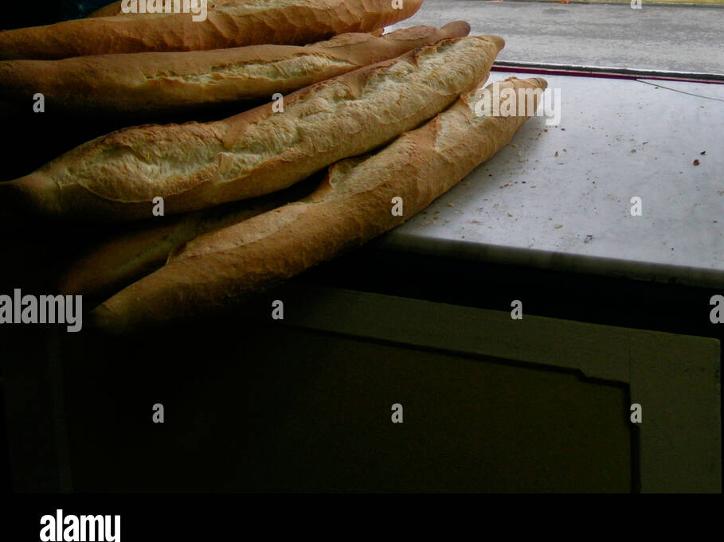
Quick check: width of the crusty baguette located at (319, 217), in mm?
About 66 mm.
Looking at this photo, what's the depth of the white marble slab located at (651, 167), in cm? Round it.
About 160 cm.
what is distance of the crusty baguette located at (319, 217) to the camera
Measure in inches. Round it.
About 56 in.
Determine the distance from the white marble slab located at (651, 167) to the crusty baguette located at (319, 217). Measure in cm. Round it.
About 41 cm.
